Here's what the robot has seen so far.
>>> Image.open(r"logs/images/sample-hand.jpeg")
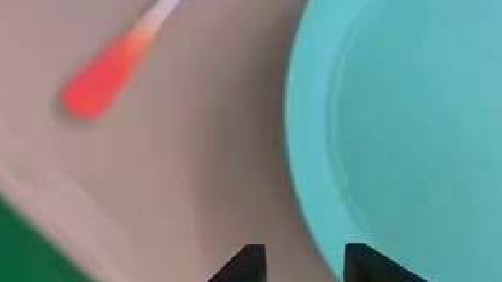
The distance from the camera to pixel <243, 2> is 11 in.
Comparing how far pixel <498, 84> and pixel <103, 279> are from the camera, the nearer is pixel <103, 279>.
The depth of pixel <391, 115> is 11 in.
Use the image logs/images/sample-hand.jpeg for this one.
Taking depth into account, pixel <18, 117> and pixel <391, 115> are 8 in apart.
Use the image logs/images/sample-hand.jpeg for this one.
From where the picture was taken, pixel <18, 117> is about 11 in away.
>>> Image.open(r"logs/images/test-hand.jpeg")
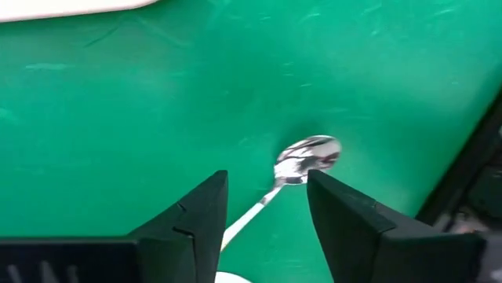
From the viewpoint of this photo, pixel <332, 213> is 3 in away.
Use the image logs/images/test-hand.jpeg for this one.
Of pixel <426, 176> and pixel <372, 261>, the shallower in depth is pixel <372, 261>.
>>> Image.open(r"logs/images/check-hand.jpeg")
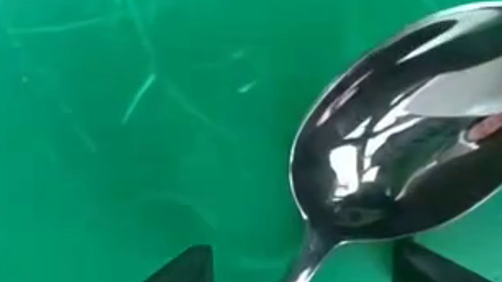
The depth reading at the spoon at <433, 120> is 4 in.
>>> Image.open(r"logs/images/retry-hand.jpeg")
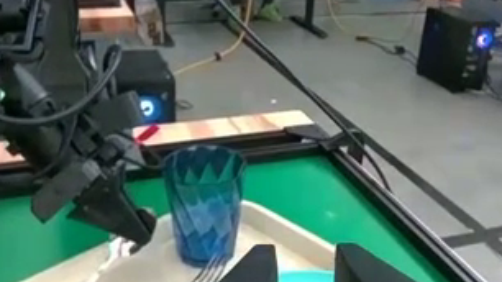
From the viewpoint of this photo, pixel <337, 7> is 226 in away.
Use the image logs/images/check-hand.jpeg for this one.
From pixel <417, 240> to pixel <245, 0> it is 2 in.
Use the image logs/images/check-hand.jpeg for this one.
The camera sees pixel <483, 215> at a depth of 4 in.
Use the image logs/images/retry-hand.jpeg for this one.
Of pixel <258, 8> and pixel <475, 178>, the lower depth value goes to pixel <475, 178>.
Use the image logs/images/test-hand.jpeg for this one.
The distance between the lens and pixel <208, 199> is 3 in.
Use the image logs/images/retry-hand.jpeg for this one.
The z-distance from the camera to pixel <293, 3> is 209 in.
